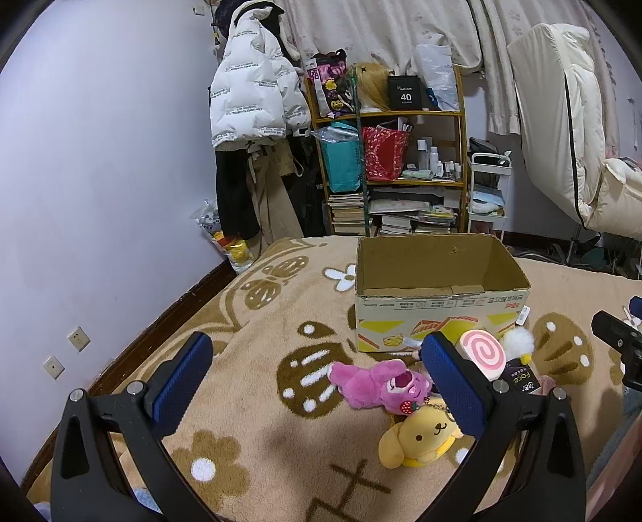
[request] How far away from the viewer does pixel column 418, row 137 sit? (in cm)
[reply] 112.2cm.
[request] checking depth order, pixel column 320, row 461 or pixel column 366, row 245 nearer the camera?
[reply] Pixel column 320, row 461.
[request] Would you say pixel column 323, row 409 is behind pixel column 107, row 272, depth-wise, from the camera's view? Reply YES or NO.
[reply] NO.
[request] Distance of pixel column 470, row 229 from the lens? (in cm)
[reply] 118.4cm.
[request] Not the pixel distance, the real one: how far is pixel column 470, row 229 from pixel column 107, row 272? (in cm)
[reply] 183.5cm.
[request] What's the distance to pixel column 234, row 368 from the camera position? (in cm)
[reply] 34.4cm.
